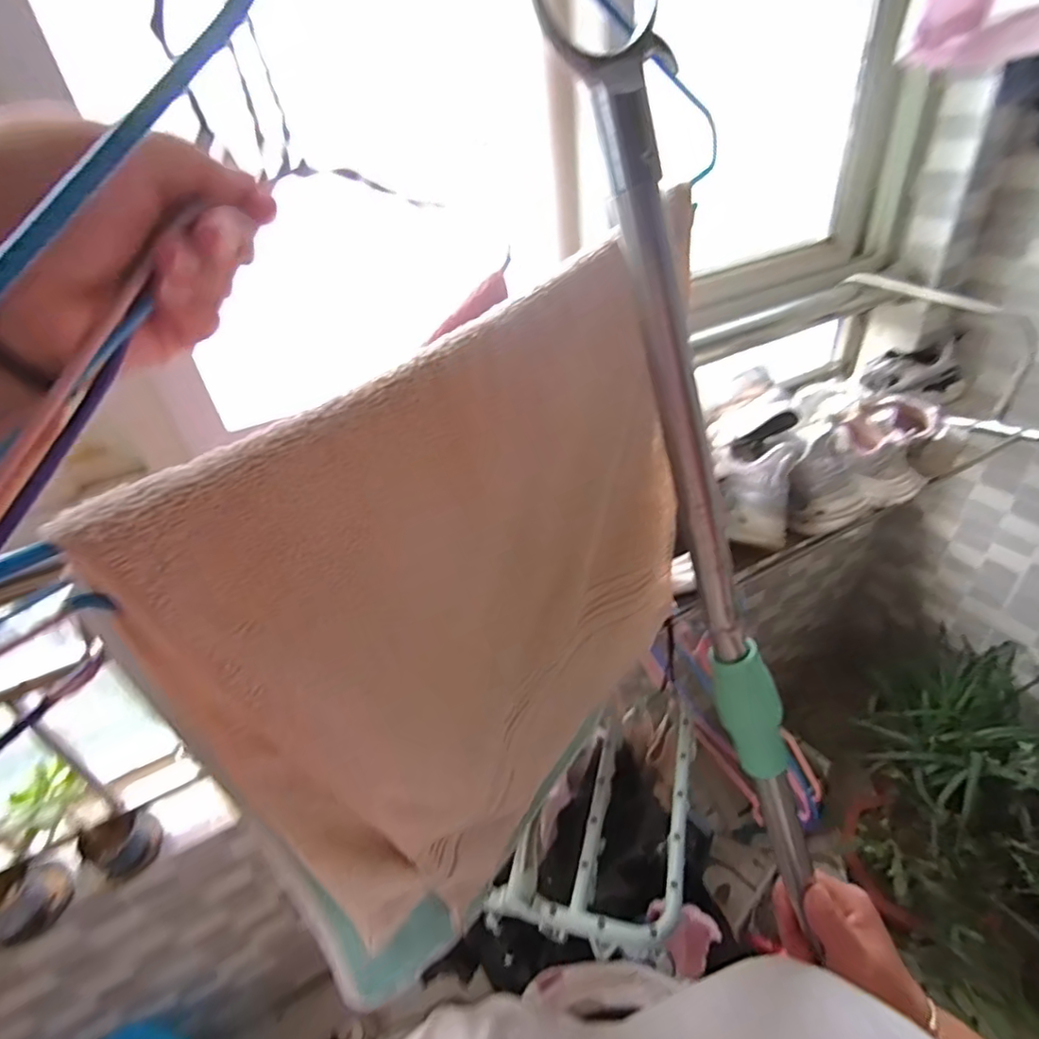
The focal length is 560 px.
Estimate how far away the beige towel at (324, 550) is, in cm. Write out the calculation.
Opposite edges: (48, 537), (624, 251)
Real size ≈ 37.3 cm
Apparent size = √((624 − 48)² + (537 − 251)²) = 643 px
Distance = focal length × real size / apparent size = 560 × 37.3 / 643 = 32.5 cm
